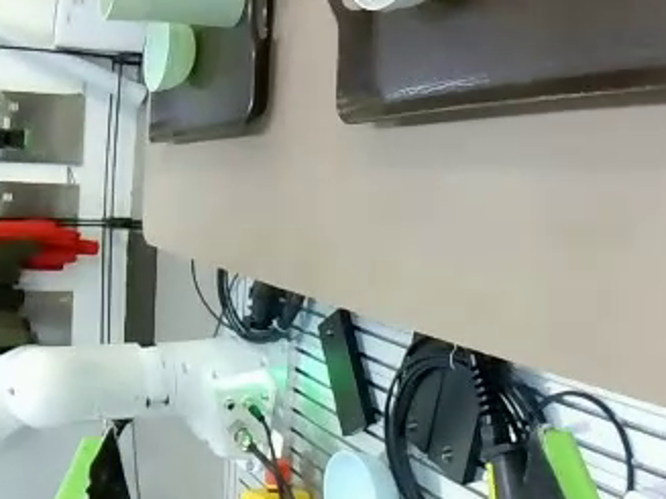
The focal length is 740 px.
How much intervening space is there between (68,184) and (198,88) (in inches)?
144.66

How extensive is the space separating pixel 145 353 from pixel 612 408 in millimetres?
668

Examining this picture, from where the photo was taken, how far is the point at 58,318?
4365 mm

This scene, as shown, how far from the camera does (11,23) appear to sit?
13.250ft

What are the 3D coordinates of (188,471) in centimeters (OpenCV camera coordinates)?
(-72.3, 112.1, 355.9)

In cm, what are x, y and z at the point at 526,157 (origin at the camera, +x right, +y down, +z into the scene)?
(12.3, -5.8, 45.7)

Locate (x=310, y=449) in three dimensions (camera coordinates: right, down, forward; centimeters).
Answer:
(-3.0, 27.6, 99.6)

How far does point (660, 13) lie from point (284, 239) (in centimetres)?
46.5

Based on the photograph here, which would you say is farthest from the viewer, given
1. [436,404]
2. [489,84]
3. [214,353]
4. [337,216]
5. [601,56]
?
[214,353]

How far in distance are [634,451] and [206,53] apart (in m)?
0.703

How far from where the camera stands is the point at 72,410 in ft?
2.964

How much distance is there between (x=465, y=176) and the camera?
0.509 m

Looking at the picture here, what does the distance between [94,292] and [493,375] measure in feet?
13.565

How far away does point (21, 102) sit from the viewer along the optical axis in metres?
4.139

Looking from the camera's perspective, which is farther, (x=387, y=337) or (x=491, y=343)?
(x=387, y=337)

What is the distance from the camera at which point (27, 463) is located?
4.114 metres

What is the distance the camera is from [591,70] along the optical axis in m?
0.403

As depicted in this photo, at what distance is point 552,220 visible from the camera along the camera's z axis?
43.8cm

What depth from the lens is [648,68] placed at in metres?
0.366

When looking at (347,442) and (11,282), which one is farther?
(11,282)

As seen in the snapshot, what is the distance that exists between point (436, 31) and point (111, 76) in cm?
422.3

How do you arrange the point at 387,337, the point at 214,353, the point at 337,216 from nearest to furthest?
the point at 337,216
the point at 387,337
the point at 214,353

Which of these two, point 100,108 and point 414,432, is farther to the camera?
point 100,108
